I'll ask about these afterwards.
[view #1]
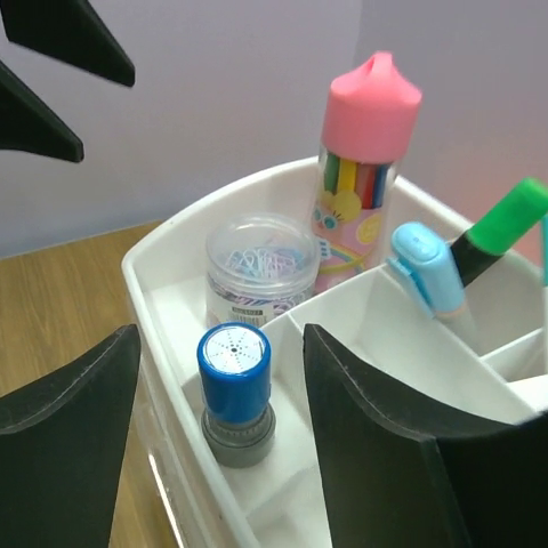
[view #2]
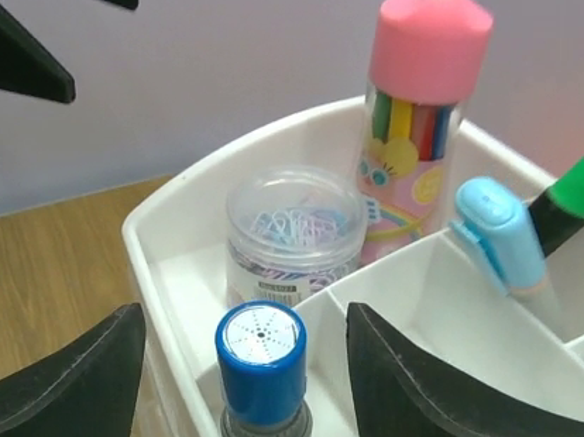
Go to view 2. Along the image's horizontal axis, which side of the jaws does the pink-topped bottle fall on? Right
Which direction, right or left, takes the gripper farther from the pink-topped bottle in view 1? Left
